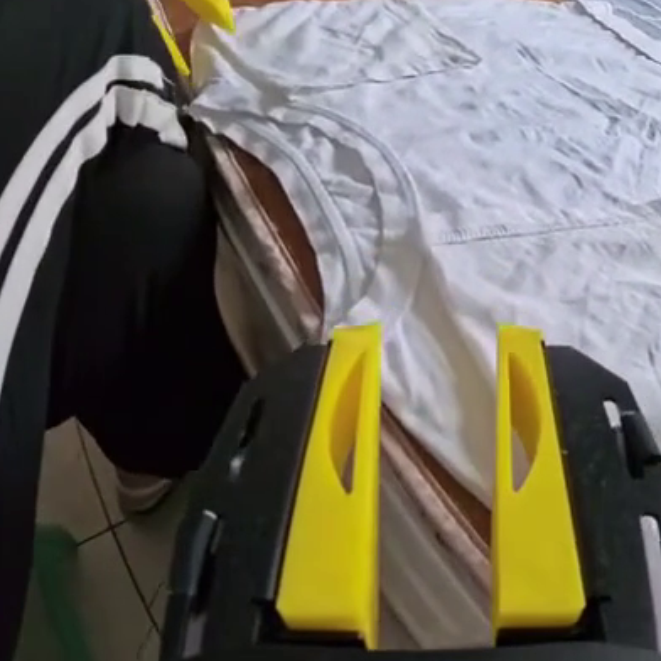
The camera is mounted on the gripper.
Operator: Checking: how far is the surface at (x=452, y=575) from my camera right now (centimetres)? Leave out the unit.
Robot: 19
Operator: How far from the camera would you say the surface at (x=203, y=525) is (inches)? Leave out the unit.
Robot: 3
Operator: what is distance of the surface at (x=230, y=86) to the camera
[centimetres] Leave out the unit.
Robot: 36
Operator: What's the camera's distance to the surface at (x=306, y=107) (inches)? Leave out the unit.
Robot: 13
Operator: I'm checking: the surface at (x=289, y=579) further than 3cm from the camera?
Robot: yes
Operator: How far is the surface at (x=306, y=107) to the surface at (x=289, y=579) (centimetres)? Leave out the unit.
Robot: 34
